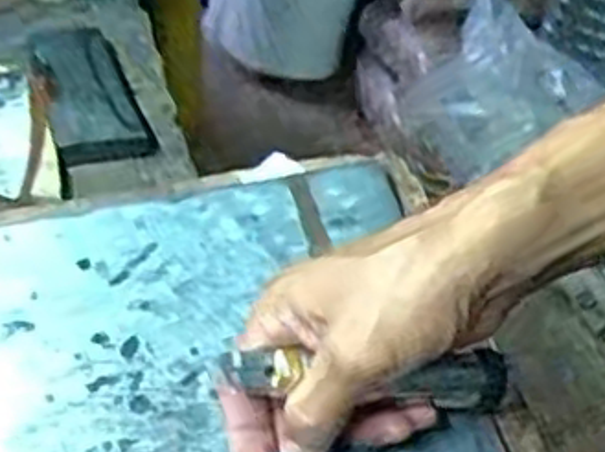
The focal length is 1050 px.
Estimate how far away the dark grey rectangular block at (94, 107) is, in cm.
67.1
